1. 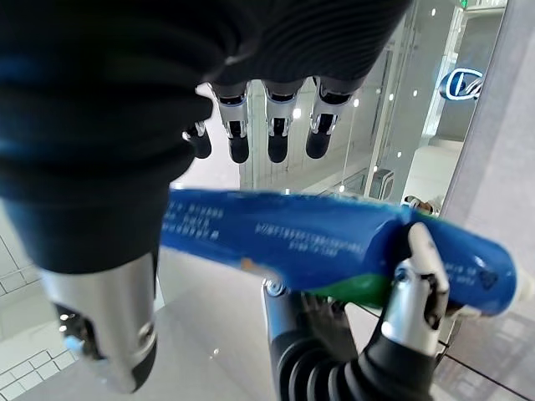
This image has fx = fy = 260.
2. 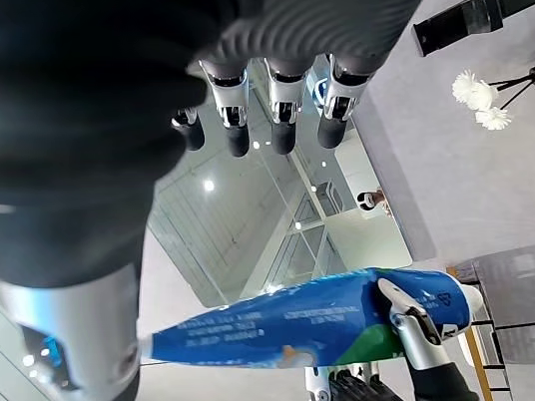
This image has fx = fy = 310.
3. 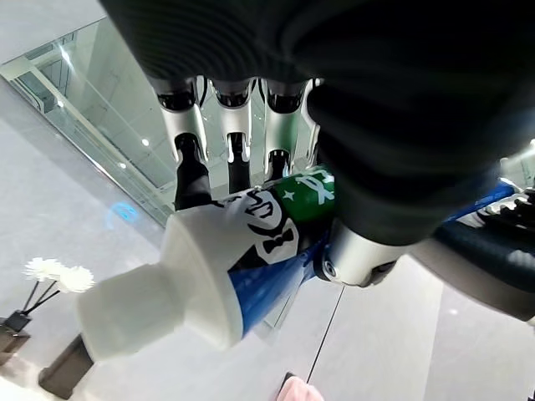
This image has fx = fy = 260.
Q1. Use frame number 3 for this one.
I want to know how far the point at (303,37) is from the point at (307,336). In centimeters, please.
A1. From the point at (303,37) to the point at (307,336) it is 88.9 centimetres.

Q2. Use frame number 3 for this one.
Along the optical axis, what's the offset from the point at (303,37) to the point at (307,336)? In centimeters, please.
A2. The range offset of the point at (307,336) beyond the point at (303,37) is 77.8 centimetres.

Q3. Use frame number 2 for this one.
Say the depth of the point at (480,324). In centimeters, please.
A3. The point at (480,324) sits 57.8 centimetres from the camera.

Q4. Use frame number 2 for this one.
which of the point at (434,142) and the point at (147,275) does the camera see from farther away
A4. Measured from the camera, the farther of the point at (434,142) and the point at (147,275) is the point at (147,275).

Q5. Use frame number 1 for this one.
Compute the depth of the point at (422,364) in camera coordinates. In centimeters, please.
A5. The point at (422,364) is at a depth of 13.3 centimetres.

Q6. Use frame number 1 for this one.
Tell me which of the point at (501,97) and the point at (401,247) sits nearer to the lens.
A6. Of the two, the point at (501,97) and the point at (401,247), the one nearest the camera is the point at (401,247).

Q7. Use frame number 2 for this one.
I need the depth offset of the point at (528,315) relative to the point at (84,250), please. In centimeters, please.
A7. From the camera, the point at (528,315) is more distant than the point at (84,250) by 57.0 centimetres.

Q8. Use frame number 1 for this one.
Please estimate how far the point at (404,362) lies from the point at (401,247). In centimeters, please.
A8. A string stretched from the point at (404,362) to the point at (401,247) would measure 5.8 centimetres.

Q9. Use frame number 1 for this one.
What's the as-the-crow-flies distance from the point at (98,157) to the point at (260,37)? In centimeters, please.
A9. distance from the point at (98,157) to the point at (260,37) is roughly 5.6 centimetres

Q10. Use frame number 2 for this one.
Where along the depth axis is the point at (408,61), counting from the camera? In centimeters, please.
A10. The range from the camera to the point at (408,61) is 53.1 centimetres.

